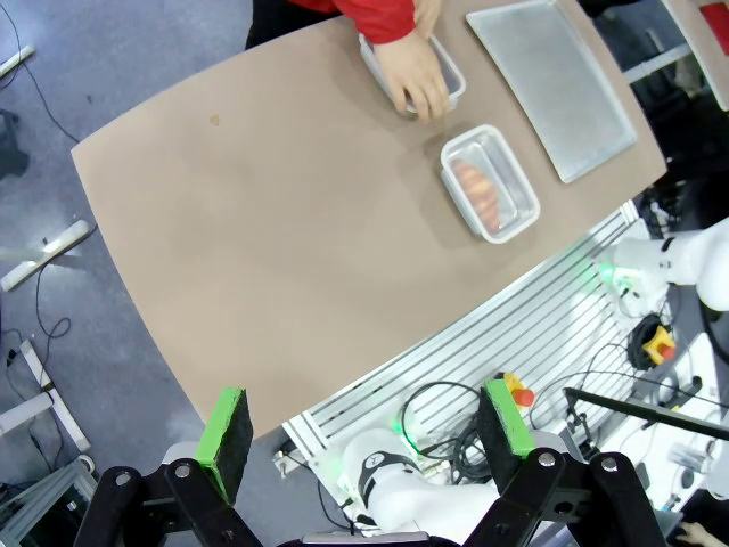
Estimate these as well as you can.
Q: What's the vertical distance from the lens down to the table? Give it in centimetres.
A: 66.2 cm
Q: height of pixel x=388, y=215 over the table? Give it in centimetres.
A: 0.0 cm
